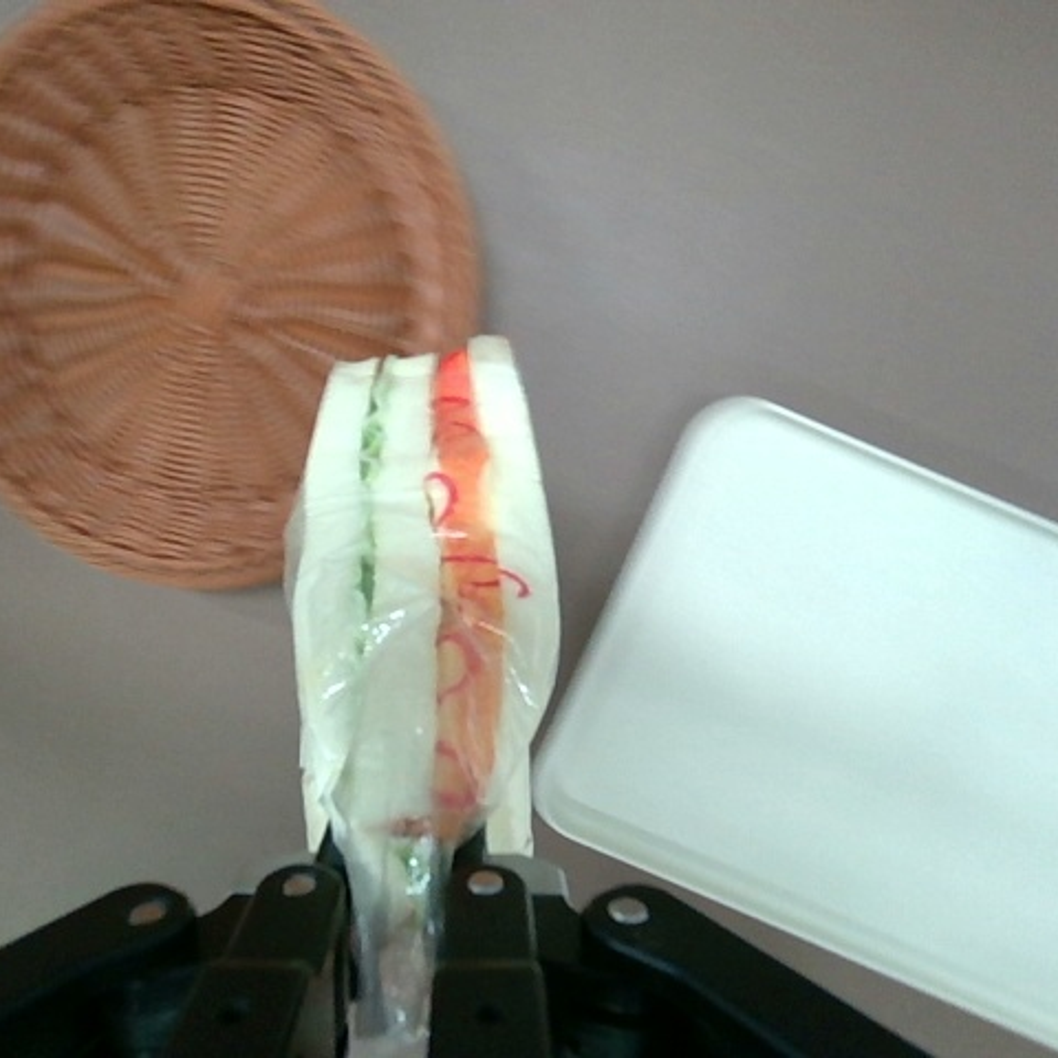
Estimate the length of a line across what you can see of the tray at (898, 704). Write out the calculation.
Real size ~ 27.1 cm
Edge pixels: (831, 951), (1019, 511)
Size in pixels = sqrt((1019 - 831)**2 + (951 - 511)**2) = 478 px
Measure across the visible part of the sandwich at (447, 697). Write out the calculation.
Real size ~ 4.9 cm
Edge pixels: (301, 707), (552, 690)
Size in pixels = sqrt((552 - 301)**2 + (707 - 690)**2) = 252 px
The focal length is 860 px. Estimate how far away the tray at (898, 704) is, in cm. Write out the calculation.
Distance from the camera = focal length * real size / size in pixels = 860 * 27.1 / 478 = 48.8 cm
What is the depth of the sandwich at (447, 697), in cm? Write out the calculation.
Distance from the camera = focal length * real size / size in pixels = 860 * 4.9 / 252 = 16.7 cm
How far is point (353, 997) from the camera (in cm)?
13.2
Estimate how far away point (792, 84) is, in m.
0.43
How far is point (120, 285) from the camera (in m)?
0.46
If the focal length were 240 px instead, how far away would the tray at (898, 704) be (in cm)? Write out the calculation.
Distance from the camera = focal length * real size / size in pixels = 240 * 27.1 / 478 = 13.6 cm
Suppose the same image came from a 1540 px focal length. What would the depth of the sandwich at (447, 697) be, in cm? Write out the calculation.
Distance from the camera = focal length * real size / size in pixels = 1540 * 4.9 / 252 = 29.9 cm
